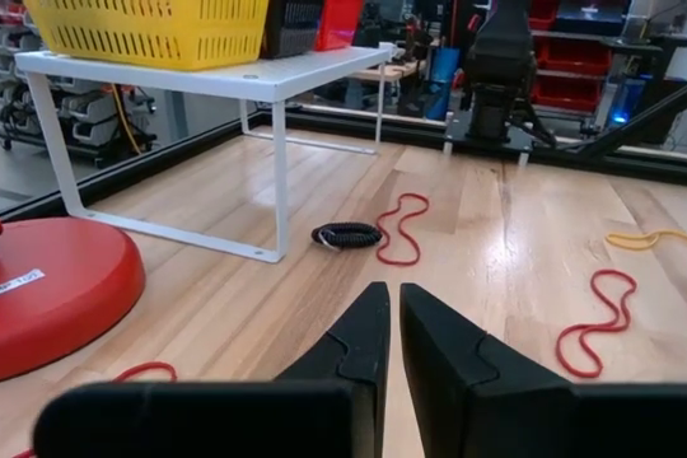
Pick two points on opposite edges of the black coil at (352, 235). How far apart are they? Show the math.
Real size ≈ 5.9 cm
Edges: (312, 235), (381, 235)
Size in the image = 381 - 312 = 69 px
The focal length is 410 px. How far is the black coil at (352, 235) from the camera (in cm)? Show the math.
Depth = focal length · real size / size in the image = 410 · 5.9 / 69 = 35.1 cm
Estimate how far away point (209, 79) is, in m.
0.268
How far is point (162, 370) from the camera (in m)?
0.225
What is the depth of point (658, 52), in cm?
297.8
